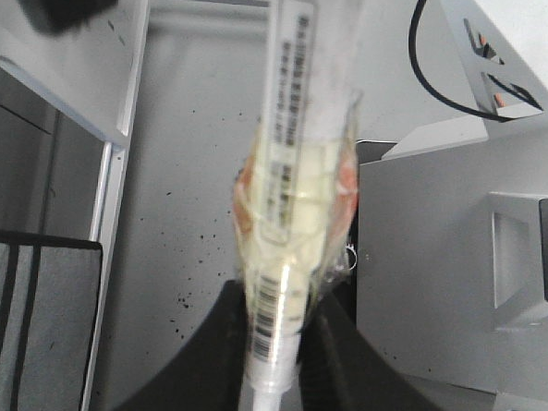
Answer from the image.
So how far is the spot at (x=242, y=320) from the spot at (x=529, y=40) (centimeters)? 37 cm
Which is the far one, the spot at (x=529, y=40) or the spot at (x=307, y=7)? The spot at (x=529, y=40)
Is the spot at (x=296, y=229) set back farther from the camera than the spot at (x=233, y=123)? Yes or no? No
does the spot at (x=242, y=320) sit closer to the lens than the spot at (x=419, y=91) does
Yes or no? Yes
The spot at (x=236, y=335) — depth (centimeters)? 9 cm
